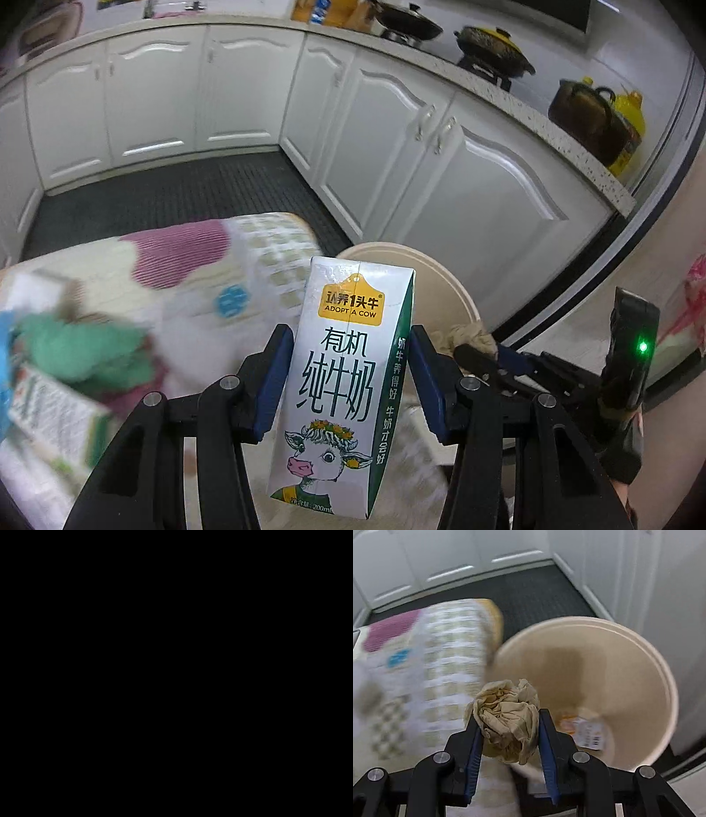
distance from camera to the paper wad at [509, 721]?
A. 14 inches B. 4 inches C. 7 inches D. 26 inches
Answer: B
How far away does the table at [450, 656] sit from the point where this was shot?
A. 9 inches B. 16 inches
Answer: A
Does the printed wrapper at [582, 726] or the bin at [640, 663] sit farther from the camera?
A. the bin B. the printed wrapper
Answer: B
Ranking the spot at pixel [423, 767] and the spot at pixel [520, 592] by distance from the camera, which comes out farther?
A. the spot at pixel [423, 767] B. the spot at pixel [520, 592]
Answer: B
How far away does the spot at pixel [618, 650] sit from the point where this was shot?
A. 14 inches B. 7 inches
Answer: A
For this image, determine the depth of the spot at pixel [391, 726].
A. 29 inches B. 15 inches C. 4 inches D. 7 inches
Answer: D
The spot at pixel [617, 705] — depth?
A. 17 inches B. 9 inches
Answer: A
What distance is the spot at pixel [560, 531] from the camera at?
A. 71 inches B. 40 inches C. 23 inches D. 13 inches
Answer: B
